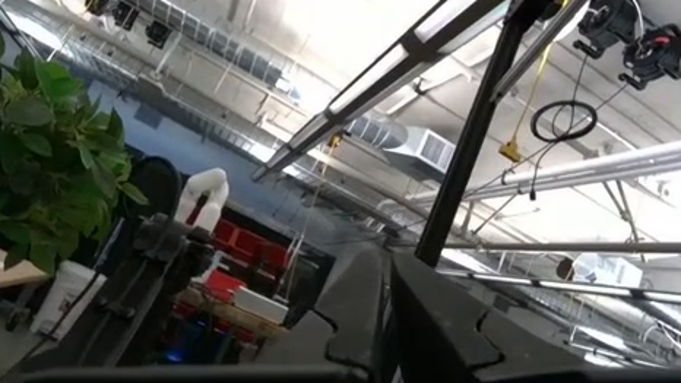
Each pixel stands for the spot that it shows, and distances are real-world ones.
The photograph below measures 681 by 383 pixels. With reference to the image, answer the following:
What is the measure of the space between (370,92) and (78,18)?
11.252ft

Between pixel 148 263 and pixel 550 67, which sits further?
pixel 550 67

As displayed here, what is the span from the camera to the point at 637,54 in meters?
2.14

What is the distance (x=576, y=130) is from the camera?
2.80 meters

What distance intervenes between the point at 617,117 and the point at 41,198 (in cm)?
309.1

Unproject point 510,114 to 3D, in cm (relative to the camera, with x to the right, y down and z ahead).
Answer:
(113.2, -51.0, 314.2)

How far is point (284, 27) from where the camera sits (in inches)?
141.50

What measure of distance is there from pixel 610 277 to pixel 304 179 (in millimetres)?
3037

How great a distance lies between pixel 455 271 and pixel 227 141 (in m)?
2.73

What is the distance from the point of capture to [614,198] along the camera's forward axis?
321.5 cm

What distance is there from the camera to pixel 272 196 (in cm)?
516.5

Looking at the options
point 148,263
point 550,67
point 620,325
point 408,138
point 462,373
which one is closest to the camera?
point 462,373

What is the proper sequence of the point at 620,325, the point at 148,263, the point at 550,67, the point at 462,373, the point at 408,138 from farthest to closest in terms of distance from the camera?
the point at 620,325
the point at 408,138
the point at 550,67
the point at 148,263
the point at 462,373

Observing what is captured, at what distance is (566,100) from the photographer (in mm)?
2838

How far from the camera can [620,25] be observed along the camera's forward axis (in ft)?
6.78

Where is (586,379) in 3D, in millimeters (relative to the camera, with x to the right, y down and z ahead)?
(20, 15, 38)

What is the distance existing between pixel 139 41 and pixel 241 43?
1.29 m

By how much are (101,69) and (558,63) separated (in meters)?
4.32

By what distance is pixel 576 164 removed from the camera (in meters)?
3.05

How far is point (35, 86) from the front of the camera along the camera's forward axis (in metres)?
0.36

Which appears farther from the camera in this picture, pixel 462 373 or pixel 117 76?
pixel 117 76

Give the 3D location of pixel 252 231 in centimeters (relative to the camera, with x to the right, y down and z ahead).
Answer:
(-91.3, 41.5, 488.8)

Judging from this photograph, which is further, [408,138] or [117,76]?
[117,76]
